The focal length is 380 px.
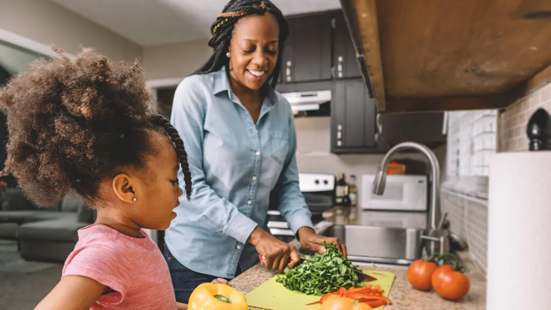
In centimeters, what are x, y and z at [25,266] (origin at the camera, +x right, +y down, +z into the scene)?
(-245, 109, 371)

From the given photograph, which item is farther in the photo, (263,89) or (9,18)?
(9,18)

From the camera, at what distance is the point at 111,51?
4.12 metres

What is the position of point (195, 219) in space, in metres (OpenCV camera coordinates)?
(-0.24, 0.19, 1.11)

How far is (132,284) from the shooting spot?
2.00 feet

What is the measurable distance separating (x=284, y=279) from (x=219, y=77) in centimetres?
66

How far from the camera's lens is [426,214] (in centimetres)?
296

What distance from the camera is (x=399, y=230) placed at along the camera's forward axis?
2018 millimetres

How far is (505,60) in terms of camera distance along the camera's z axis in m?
0.88

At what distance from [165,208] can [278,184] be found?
725 millimetres

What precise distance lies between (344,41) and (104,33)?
2.50 meters

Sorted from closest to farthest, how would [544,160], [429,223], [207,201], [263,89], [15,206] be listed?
[544,160] < [207,201] < [263,89] < [429,223] < [15,206]

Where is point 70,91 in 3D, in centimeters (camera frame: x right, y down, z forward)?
(-31, -9, 56)

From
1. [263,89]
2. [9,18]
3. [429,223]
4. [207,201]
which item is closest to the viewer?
[207,201]

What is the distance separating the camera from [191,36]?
4.22 m

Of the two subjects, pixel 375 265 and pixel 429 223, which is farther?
pixel 429 223

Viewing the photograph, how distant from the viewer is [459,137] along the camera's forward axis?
245 cm

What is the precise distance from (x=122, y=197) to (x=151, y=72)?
4.30 meters

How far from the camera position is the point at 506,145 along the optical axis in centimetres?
136

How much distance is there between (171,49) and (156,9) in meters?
1.02

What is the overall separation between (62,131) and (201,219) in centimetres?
60

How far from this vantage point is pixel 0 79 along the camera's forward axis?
3135 millimetres

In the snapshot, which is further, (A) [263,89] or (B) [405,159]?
(B) [405,159]
